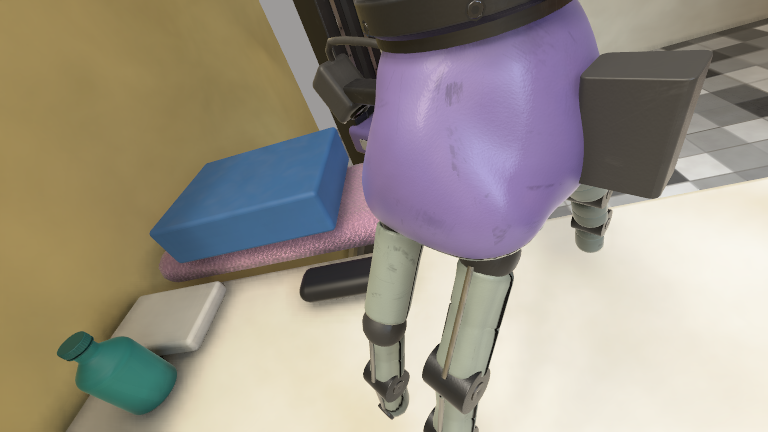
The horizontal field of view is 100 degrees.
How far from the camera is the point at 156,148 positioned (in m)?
0.727

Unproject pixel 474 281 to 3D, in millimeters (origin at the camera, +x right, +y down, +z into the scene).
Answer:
(28, 20, 99)

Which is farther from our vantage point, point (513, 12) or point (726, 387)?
point (726, 387)

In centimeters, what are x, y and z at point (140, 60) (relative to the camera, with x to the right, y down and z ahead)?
(-55.4, -35.4, 73.5)

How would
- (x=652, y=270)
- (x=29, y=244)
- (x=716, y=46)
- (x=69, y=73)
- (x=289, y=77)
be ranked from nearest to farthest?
(x=652, y=270) < (x=29, y=244) < (x=69, y=73) < (x=289, y=77) < (x=716, y=46)

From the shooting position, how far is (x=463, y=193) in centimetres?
8.0

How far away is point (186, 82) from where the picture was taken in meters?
0.862

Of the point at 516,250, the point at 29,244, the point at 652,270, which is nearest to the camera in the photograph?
the point at 516,250

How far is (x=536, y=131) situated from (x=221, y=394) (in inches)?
20.11

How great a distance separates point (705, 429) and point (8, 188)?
0.868 m

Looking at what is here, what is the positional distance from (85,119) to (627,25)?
3.273 meters

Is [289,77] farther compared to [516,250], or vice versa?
[289,77]

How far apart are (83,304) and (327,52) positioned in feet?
2.104

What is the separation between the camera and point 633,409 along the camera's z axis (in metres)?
0.297

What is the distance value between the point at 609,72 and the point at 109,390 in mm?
567

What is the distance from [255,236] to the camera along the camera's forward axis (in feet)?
1.697

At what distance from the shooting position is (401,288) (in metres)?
0.126

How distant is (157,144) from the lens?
0.732m

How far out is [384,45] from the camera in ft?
0.279

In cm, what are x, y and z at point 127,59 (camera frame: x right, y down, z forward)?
(-55.8, -34.1, 70.3)

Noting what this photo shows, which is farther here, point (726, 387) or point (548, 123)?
point (726, 387)

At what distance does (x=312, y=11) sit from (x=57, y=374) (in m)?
0.797

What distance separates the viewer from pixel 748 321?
320 millimetres
